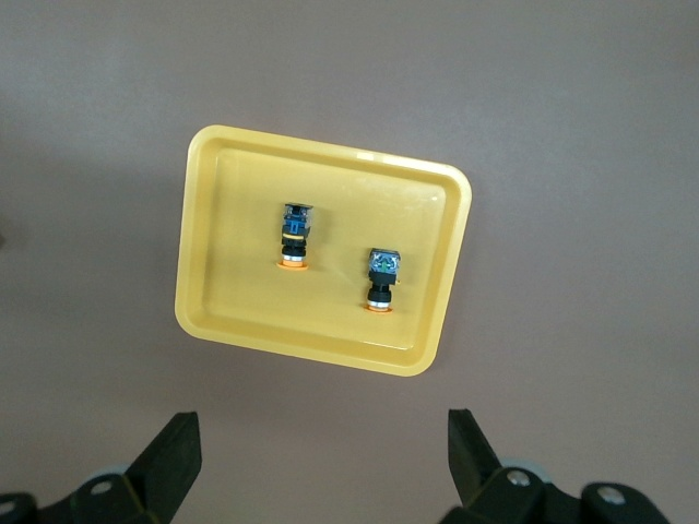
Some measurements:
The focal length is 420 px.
- Left of the end effector or right of it, where's the yellow tray seen at (316, 352)?
- Left
